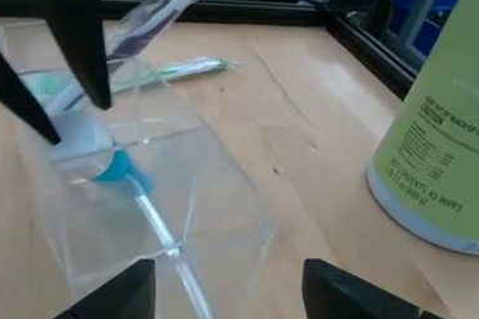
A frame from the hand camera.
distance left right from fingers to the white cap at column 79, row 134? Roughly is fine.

5cm left

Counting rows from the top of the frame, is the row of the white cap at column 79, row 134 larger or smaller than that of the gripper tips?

smaller

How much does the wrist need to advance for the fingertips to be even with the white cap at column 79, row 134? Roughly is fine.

approx. 6cm

